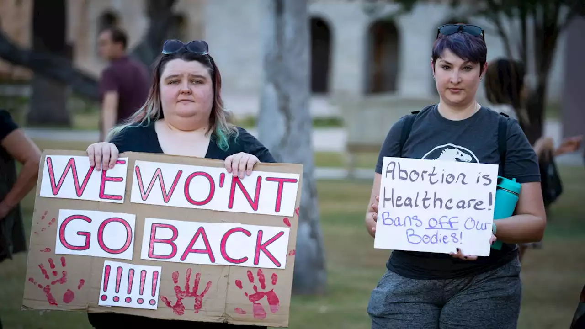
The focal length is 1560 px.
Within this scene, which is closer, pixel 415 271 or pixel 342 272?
pixel 415 271

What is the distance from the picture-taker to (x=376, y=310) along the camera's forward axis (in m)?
6.07

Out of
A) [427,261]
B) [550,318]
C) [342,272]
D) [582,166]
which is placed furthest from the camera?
[582,166]

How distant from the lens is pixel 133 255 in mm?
6156

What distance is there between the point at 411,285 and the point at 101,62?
62.3 metres

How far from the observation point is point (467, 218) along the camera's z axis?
5.83 meters

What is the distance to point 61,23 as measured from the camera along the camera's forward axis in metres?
51.8

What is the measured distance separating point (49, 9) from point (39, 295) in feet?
149

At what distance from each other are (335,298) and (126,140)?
703 cm

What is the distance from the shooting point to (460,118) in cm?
600

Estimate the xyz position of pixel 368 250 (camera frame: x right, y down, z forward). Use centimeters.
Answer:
(83, 94, 1715)

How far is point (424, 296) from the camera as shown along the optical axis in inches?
232

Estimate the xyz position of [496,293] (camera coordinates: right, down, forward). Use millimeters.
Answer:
(767, 485, 5870)

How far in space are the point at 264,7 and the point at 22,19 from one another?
49737 millimetres

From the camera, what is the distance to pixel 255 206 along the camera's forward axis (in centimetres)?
621

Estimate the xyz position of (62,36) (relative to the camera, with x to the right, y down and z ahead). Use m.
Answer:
(-7.61, -4.24, 51.51)

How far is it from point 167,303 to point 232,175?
0.57 meters

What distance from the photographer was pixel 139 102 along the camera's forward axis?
14.2m

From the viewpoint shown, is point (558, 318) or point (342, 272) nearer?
point (558, 318)

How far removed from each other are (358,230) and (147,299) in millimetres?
13139

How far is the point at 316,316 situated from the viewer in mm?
11971

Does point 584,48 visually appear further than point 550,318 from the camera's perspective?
Yes

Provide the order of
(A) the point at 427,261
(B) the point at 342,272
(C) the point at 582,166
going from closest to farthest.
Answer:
(A) the point at 427,261
(B) the point at 342,272
(C) the point at 582,166
